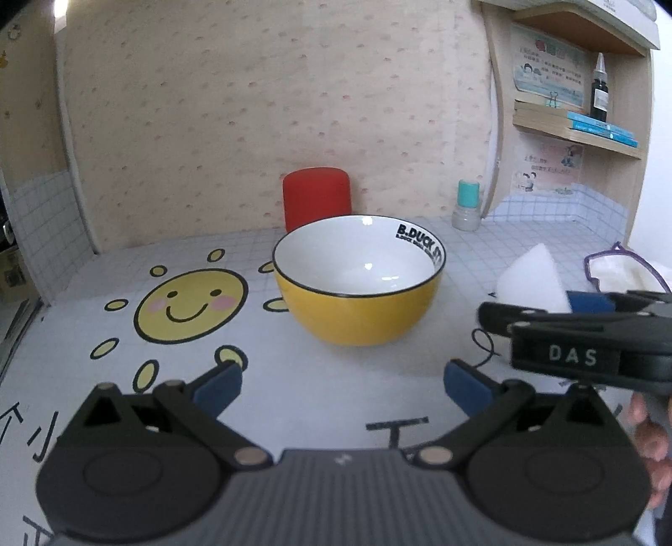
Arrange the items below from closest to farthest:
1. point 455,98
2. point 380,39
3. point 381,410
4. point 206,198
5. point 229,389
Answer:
1. point 229,389
2. point 381,410
3. point 380,39
4. point 455,98
5. point 206,198

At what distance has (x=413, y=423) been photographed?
0.160m

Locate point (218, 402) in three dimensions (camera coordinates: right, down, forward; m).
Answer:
(-0.043, 0.041, 0.097)

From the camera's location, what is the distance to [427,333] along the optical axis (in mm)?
220

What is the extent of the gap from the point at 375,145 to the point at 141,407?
359mm

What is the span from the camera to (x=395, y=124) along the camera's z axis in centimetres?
33.5

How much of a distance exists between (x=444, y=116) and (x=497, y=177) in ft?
0.353

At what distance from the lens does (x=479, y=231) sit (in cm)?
36.3

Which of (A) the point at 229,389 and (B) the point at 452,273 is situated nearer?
(A) the point at 229,389

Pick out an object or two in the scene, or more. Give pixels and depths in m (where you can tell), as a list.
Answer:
- red container (316, 198): 0.313 m
- table (336, 395): 0.181 m
- yellow bowl (356, 290)

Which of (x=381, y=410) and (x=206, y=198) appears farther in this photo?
(x=206, y=198)

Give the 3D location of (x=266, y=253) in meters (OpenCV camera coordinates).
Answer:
(-0.083, -0.034, 0.340)

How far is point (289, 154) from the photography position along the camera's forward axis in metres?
0.350

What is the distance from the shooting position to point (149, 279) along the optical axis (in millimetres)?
306

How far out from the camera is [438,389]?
0.177m

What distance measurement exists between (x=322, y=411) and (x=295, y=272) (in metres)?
0.095

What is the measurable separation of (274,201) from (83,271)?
306 mm

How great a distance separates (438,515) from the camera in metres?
0.036
